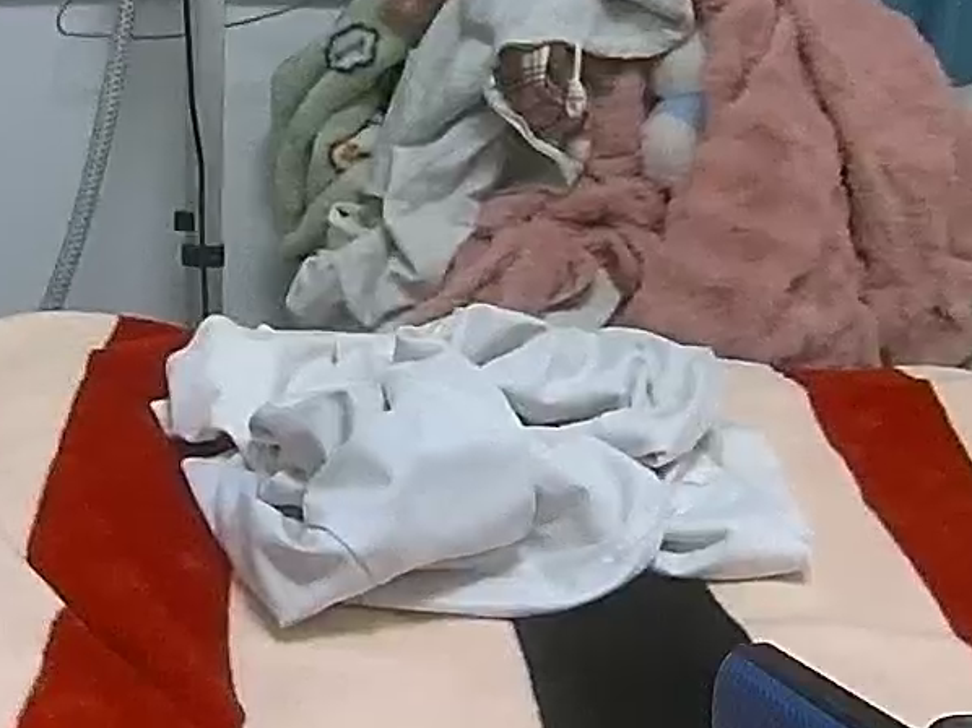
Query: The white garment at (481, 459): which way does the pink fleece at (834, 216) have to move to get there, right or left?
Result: left
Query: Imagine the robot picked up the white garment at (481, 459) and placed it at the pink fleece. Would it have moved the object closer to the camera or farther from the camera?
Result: farther
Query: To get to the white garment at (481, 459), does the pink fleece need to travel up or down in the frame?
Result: down
